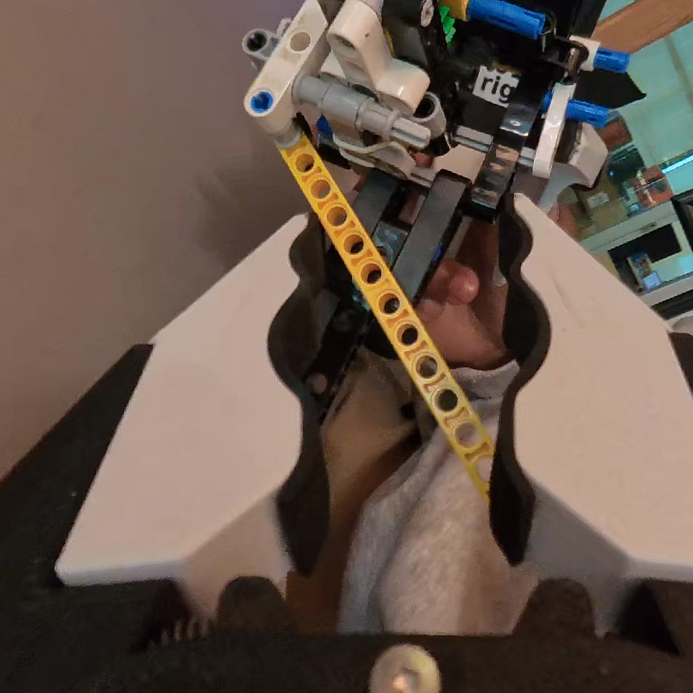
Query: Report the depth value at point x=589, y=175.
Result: Roughly 177 millimeters from the viewpoint.
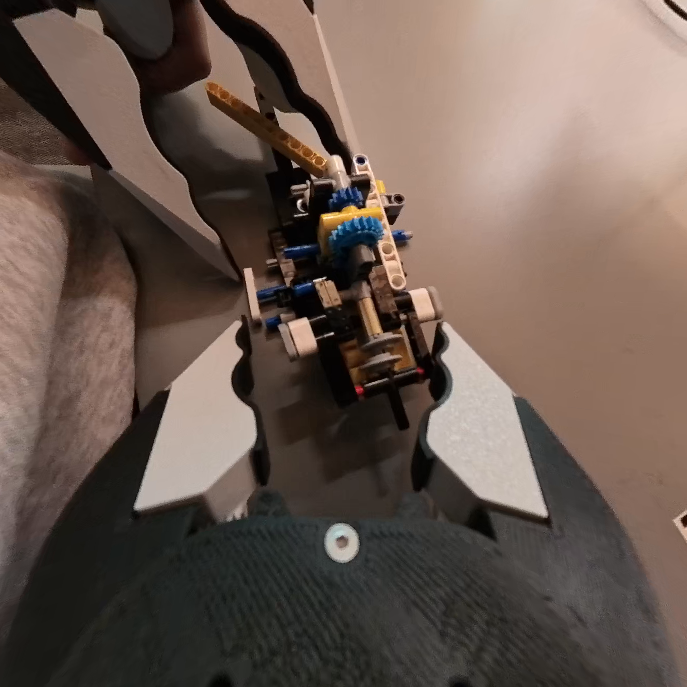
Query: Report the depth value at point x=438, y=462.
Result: Roughly 68 millimeters from the viewpoint.
